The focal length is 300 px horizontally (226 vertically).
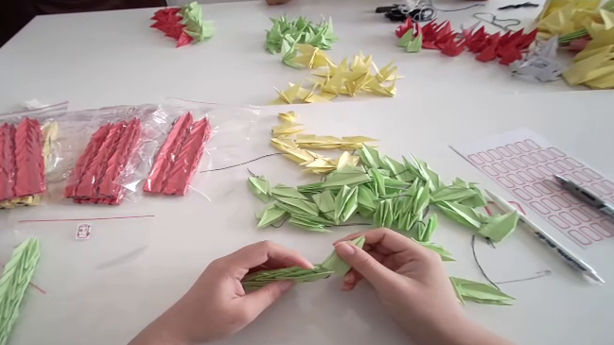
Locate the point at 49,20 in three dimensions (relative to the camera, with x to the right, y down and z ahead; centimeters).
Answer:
(-66.5, -52.3, 71.1)

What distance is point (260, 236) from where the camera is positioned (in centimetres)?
32.5

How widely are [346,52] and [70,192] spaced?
589 mm

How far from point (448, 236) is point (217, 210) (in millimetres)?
254

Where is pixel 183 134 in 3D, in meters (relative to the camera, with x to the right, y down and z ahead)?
(-0.176, -0.072, 0.406)

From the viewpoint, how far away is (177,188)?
1.129 feet

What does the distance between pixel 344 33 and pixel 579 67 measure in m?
0.41

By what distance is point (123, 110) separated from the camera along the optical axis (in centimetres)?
43.8

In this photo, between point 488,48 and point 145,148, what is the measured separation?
2.112ft

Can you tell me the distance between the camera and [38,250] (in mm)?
268

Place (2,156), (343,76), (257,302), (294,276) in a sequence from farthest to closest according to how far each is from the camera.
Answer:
(343,76) → (2,156) → (294,276) → (257,302)

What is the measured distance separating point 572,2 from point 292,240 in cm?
81.6

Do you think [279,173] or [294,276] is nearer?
[294,276]

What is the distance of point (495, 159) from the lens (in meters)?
0.44

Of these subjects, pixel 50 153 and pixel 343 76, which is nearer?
pixel 50 153

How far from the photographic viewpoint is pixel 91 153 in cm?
35.4

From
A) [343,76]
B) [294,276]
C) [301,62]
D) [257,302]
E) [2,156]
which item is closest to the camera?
[257,302]

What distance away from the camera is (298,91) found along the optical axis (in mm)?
507

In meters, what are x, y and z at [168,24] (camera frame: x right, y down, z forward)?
(-0.325, -0.455, 0.698)

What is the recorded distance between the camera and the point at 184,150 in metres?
0.38

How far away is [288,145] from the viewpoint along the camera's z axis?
413 mm

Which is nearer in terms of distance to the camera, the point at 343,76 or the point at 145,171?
the point at 145,171

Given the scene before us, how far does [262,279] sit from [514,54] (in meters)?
0.66
